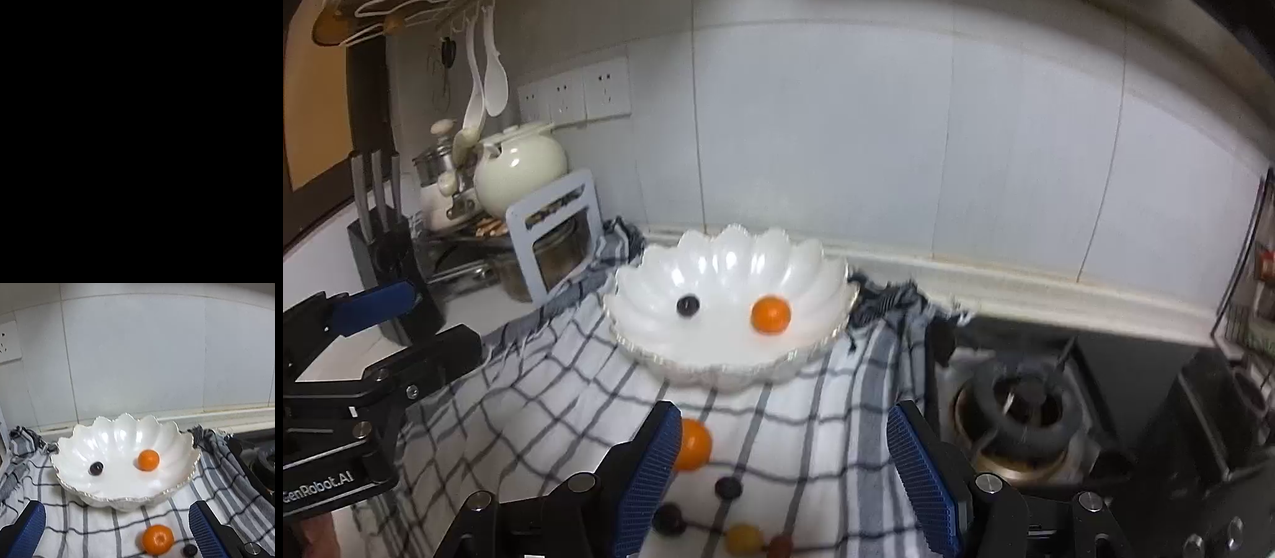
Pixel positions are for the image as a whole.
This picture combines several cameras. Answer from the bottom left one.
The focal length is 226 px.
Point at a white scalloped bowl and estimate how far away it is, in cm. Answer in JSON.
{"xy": [83, 448], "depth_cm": 49.1}
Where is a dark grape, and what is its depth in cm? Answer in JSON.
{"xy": [97, 468], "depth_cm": 44.2}
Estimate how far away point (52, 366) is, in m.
0.476
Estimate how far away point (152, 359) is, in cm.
49.6
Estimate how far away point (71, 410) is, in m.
0.540
